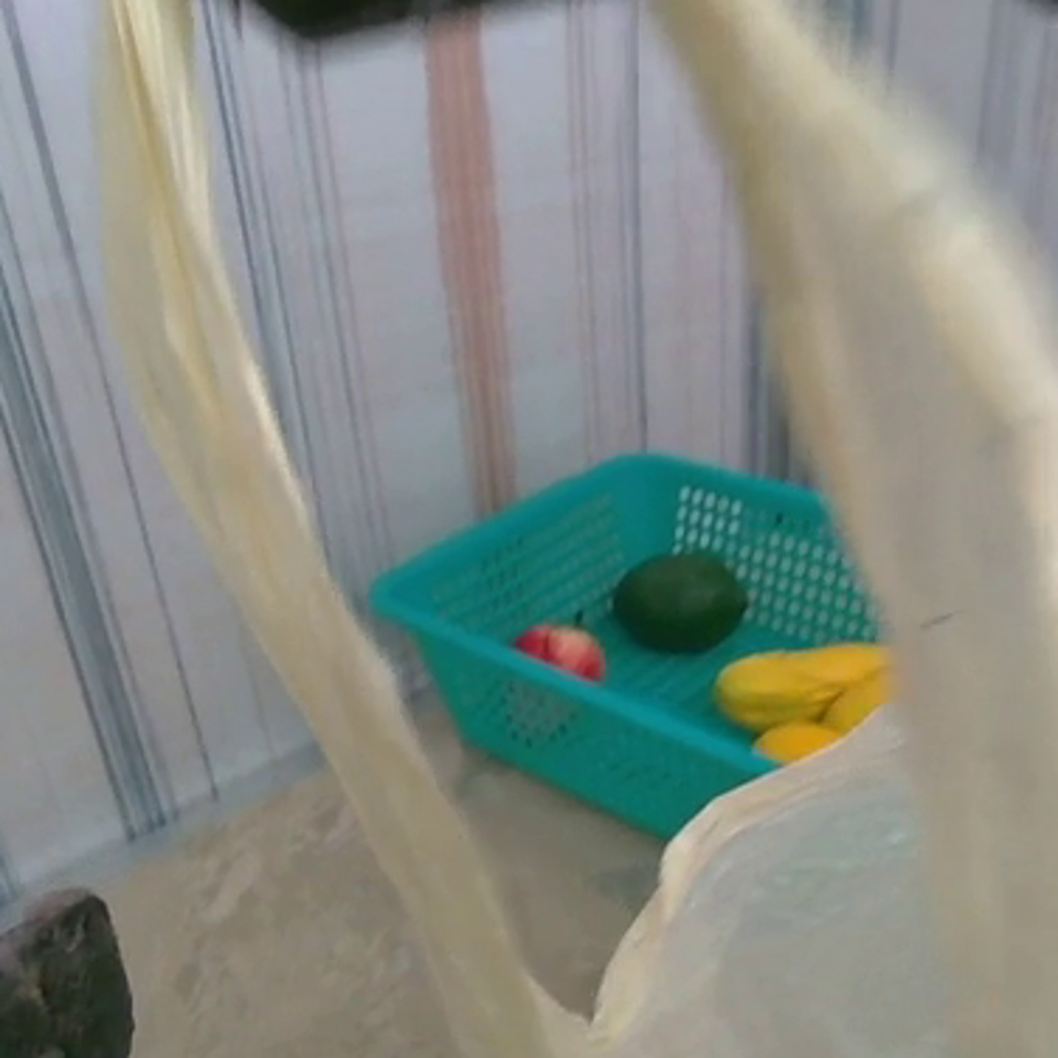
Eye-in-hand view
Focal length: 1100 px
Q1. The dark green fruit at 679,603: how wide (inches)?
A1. Roughly 3.0 inches.

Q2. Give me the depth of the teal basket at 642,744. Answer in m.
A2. Roughly 0.515 metres.

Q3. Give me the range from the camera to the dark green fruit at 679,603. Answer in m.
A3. Roughly 0.696 metres.

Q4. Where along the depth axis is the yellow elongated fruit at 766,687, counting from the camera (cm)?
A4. Roughly 61.6 centimetres.

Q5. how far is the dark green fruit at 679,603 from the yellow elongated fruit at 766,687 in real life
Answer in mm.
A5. Roughly 102 millimetres.

